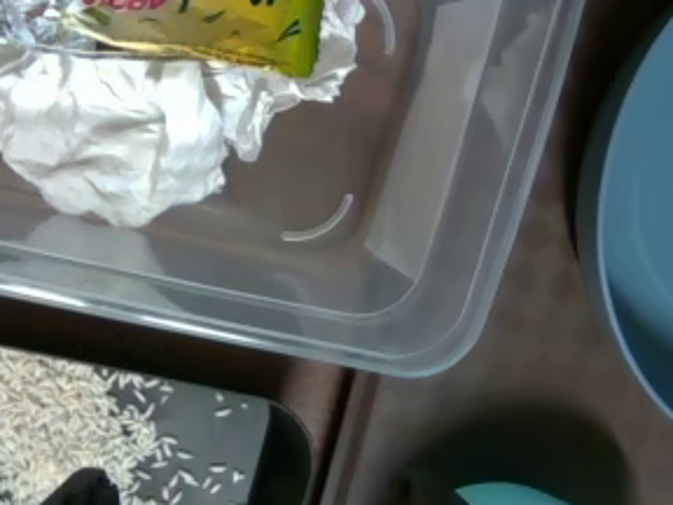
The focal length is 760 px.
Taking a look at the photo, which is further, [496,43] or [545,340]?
[545,340]

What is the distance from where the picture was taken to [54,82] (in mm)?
234

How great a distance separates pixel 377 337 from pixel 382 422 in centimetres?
11.1

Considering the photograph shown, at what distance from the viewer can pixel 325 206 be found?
0.960 ft

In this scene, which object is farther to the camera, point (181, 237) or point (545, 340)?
point (545, 340)

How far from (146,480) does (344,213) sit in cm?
13.2

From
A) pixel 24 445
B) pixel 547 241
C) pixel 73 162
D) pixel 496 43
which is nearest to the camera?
pixel 496 43

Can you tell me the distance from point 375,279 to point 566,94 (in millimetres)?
109

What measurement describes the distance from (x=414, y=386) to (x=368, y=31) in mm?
141

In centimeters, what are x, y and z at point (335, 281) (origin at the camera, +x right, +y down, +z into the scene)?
(-0.1, 1.1, 29.9)

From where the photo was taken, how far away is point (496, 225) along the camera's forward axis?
0.21 meters

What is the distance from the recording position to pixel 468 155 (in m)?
0.23

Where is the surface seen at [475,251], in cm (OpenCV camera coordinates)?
(3.7, 0.0, 21.4)

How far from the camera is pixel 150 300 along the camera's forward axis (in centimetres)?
19.7

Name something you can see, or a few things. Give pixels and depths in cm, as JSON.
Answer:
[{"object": "tub", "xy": [428, 54], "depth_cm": 28.0}]

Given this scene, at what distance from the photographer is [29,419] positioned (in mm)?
280

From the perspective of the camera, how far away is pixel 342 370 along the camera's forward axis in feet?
1.01

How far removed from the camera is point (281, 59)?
20.4 centimetres
